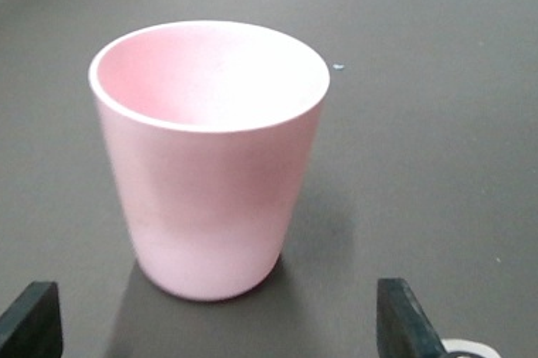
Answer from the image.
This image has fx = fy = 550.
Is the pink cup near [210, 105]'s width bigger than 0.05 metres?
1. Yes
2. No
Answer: 1
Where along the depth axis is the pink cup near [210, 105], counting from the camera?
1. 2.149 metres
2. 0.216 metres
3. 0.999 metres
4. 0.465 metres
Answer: 2
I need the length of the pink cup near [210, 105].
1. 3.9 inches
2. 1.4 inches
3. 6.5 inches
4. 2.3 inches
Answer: 1
